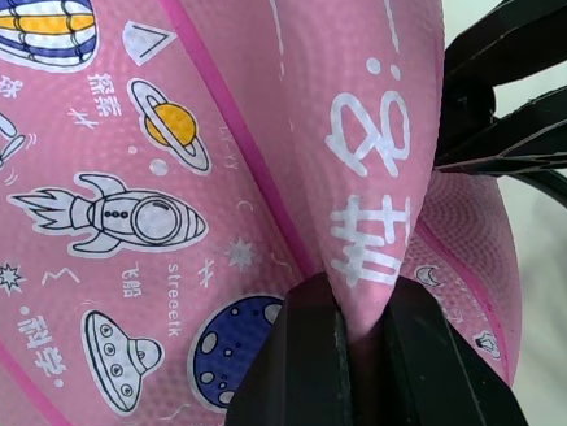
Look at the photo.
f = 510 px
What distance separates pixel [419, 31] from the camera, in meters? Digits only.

0.079

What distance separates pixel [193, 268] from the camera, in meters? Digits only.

0.095

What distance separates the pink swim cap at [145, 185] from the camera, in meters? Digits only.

0.098

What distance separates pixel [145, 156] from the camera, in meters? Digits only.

0.099

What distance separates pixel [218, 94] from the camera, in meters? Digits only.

0.104

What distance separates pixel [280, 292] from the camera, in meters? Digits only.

0.097

